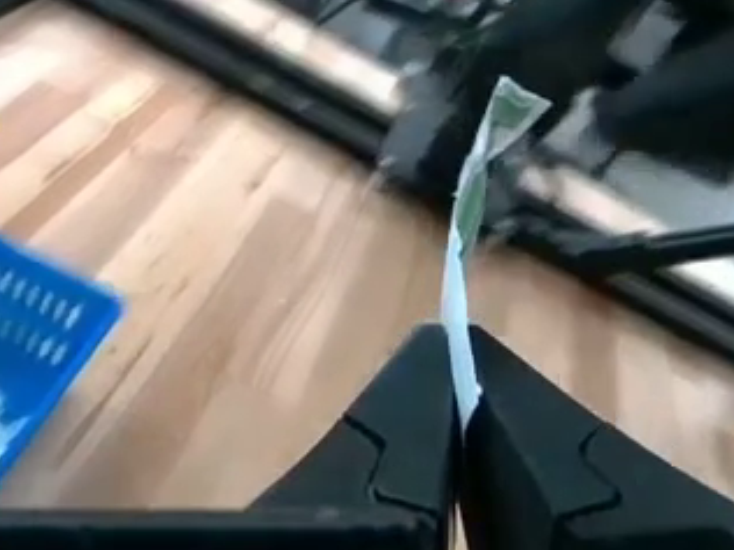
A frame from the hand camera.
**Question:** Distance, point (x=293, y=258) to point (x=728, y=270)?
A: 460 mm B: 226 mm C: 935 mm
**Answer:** A

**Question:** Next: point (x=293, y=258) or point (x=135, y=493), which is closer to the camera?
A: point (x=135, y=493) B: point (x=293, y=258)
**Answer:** A

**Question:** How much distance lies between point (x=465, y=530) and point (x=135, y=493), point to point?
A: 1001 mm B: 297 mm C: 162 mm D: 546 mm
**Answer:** B

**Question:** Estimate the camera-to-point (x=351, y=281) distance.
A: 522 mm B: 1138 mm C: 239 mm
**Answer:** A

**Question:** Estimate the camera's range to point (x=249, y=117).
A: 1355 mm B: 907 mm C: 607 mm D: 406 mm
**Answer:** C

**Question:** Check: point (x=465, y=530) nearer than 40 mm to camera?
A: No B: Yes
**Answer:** A

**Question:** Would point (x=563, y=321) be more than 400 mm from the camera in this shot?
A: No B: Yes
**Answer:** B

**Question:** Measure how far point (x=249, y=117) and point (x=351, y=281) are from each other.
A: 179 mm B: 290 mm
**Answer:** A

